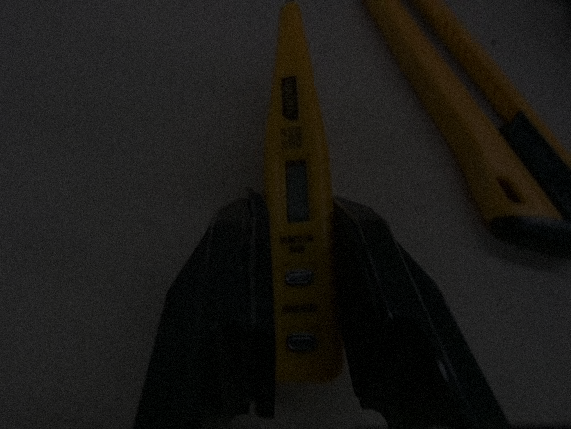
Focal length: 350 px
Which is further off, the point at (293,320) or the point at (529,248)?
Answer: point at (529,248)
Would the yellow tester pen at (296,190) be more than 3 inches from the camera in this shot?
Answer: Yes.
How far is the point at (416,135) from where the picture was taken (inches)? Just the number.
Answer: 4.9
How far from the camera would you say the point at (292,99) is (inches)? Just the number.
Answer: 4.1
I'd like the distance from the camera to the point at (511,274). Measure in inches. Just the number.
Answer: 4.1
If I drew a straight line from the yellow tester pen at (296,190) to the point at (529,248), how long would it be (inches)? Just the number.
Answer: 3.0
